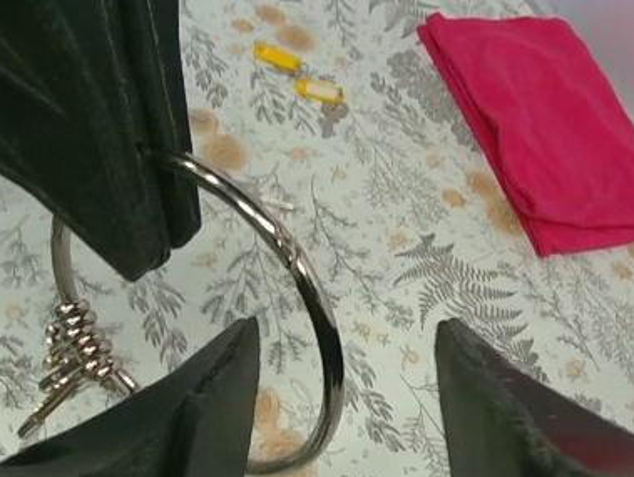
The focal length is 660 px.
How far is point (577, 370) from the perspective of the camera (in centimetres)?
51.9

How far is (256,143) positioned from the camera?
0.575 metres

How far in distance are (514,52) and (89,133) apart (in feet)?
2.191

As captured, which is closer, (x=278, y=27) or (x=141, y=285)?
(x=141, y=285)

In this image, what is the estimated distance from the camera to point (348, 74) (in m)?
0.658

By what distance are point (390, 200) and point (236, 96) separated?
169mm

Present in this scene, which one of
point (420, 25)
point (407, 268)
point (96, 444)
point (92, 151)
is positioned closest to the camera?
point (96, 444)

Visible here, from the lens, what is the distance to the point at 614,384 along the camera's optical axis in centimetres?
52.0

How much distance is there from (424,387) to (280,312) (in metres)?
0.120

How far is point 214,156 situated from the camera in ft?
1.822

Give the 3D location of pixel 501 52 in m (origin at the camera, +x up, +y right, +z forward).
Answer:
(0.202, 0.201, 0.705)

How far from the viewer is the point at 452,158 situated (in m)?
0.627

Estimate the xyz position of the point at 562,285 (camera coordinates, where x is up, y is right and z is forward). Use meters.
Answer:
(-0.042, 0.218, 0.568)

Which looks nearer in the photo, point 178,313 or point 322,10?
point 178,313

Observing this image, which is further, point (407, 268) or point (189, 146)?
point (407, 268)

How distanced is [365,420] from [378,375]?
0.037m

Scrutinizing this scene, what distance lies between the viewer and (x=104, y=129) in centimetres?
12.1

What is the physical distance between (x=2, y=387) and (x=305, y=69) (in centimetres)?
39.5

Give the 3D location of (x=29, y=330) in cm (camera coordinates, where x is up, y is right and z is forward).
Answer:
(-6.0, -18.6, 43.3)

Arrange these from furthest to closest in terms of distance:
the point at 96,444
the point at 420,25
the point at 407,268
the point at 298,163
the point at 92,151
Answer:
the point at 420,25 > the point at 298,163 > the point at 407,268 > the point at 92,151 > the point at 96,444

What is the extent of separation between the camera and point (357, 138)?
2.000ft

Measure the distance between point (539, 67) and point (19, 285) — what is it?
55.6 cm

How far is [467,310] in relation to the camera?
20.74 inches
